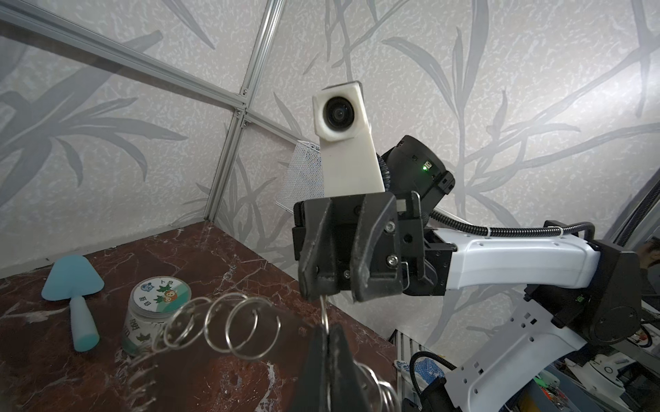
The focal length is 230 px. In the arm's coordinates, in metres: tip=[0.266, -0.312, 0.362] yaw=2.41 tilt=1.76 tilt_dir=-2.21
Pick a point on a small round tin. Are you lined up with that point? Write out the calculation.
Small round tin: pixel (153, 310)
Going straight down, the gripper lands: below the picture
Error right in the picture ~ -0.176 m
Error up in the picture ~ 0.228 m
Picture right, in the arm's axes = (cos(yaw), sin(yaw)) = (cos(2.41), sin(2.41)) = (-0.744, 0.668)
Picture up, in the arm's axes = (-sin(yaw), cos(yaw)) = (-0.668, -0.744)
Move = error right * picture right + error up * picture up = -0.176 * (-0.744, 0.668) + 0.228 * (-0.668, -0.744) = (-0.021, -0.287) m
Goal = tip + move = (0.266, -0.312) + (-0.021, -0.287) = (0.245, -0.599) m
Length of the move = sqrt((-0.021)**2 + (-0.287)**2) = 0.288 m
Lined up (within 0.02 m)? 0.288 >= 0.02, so no
